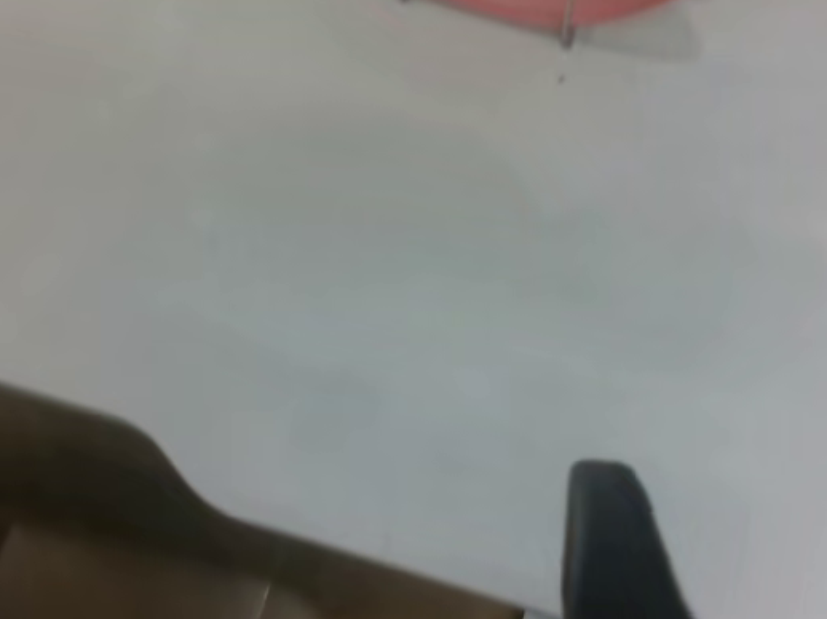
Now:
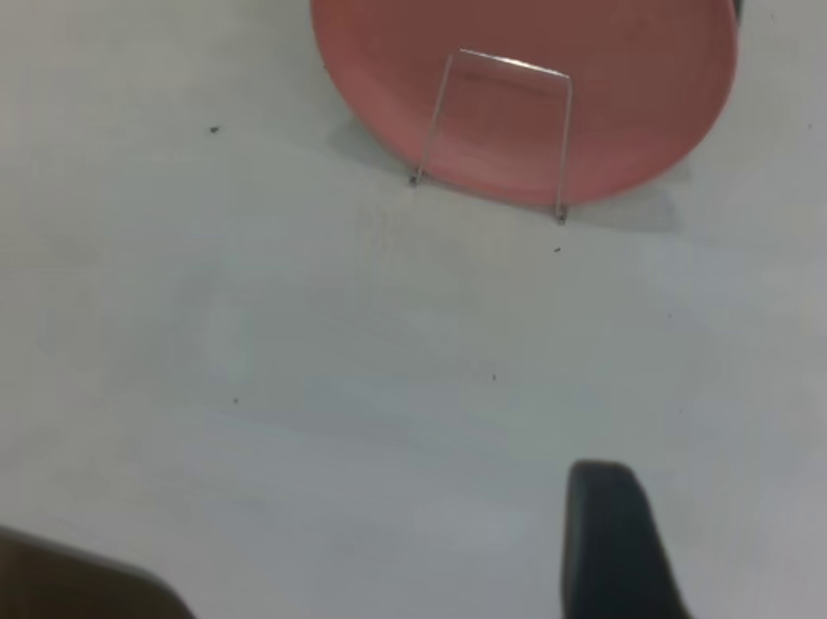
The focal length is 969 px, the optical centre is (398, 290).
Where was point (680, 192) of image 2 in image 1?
[702, 10]
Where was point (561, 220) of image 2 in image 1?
[568, 44]
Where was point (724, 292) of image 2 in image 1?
[741, 127]
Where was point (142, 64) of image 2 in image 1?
out of view
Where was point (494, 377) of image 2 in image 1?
[487, 220]
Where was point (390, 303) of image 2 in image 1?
[377, 138]
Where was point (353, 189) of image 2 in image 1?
[338, 4]
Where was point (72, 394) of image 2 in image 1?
[37, 235]
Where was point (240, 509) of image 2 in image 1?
[219, 359]
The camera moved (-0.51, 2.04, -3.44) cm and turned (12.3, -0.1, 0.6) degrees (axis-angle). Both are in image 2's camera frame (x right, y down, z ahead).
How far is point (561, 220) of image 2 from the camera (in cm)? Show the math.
Same point in image 1: (568, 44)
Lens distortion: small
Without the rotation = (568, 44) rotated by (-12.3, 0.1, -0.6) degrees = (563, 255)
Parallax in y = 255 - 220 = 35 px
Pixels from centre = 255 - 290 = -35 px
Depth = (focal length × move down - pixels from centre × move ahead) / parallax = (969 × 2.04 - (-35) × (-3.44)) / 35 = (1976.76 - 120.4) / 35 = 1856.36 / 35 = 53.0 cm
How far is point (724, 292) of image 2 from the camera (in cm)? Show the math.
Same point in image 1: (741, 127)
Lens distortion: small
Without the rotation = (741, 127) rotated by (-12.3, 0.1, -0.6) degrees = (738, 333)
Parallax in y = 333 - 292 = 41 px
Pixels from centre = 333 - 290 = 43 px
Depth = (focal length × move down - pixels from centre × move ahead) / parallax = (969 × 2.04 - 43 × (-3.44)) / 41 = (1976.76 - (-147.92)) / 41 = 2124.68 / 41 = 51.8 cm
